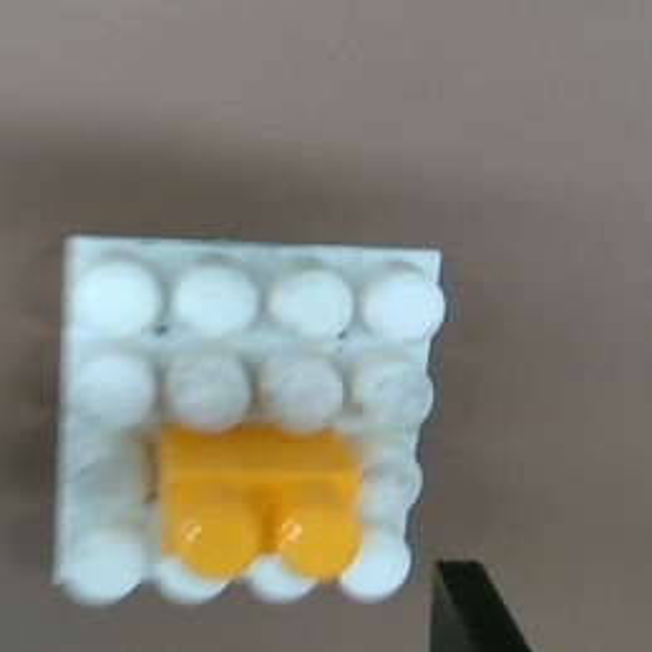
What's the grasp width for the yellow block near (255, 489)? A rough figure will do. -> 4 centimeters.
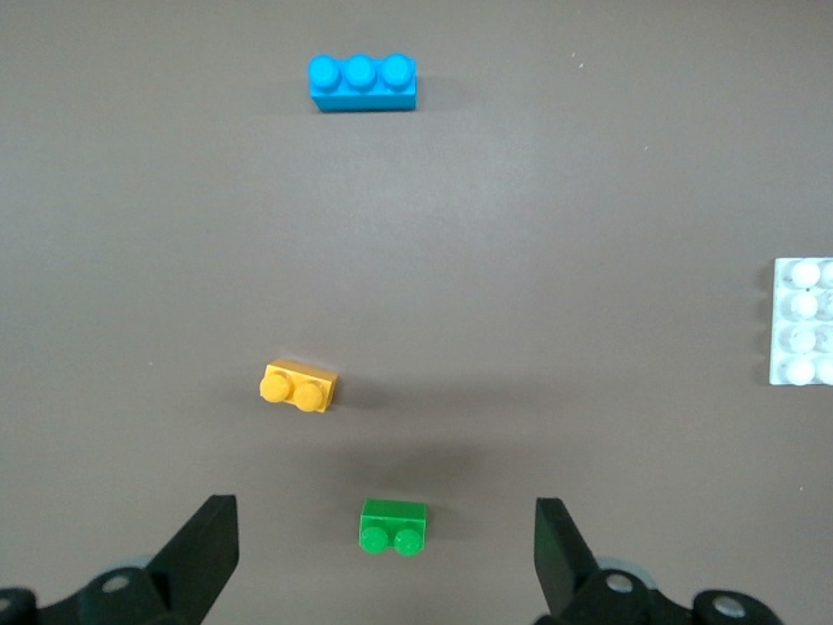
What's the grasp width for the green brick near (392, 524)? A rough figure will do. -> 4 centimeters.
